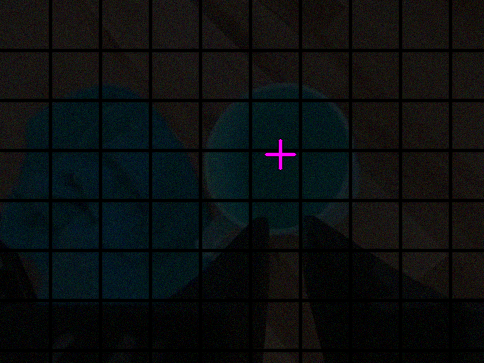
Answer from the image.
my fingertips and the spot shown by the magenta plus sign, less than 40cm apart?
yes
